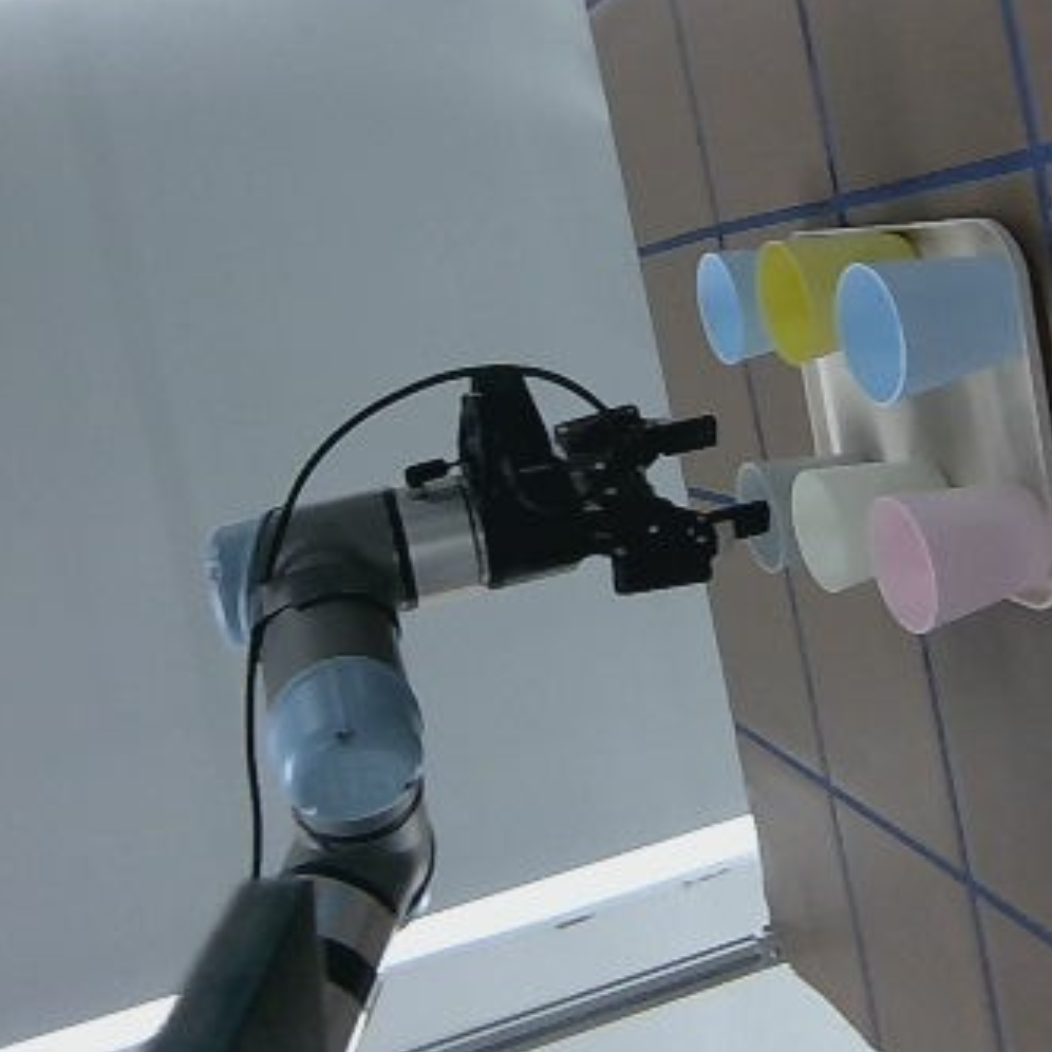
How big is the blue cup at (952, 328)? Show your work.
Real span ~ 9.8 cm
Edges: (841, 335), (1022, 325)
Apparent span = sqrt((1022 - 841)**2 + (335 - 325)**2) = 181 px
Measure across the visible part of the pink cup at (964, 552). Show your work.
Real span ~ 6.6 cm
Edges: (949, 490), (979, 610)
Apparent span = sqrt((979 - 949)**2 + (610 - 490)**2) = 124 px
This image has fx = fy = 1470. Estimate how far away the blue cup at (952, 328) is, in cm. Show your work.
Depth = focal length * real span / apparent span = 1470 * 9.8 / 181 = 79.6 cm
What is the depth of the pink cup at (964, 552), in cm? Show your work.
Depth = focal length * real span / apparent span = 1470 * 6.6 / 124 = 78.2 cm
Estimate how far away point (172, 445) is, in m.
2.474
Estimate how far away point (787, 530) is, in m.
0.986
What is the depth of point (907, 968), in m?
1.156
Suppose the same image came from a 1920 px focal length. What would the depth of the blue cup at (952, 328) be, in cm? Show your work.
Depth = focal length * real span / apparent span = 1920 * 9.8 / 181 = 104.0 cm
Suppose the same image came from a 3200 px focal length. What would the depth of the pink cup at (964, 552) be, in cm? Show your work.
Depth = focal length * real span / apparent span = 3200 * 6.6 / 124 = 170.3 cm
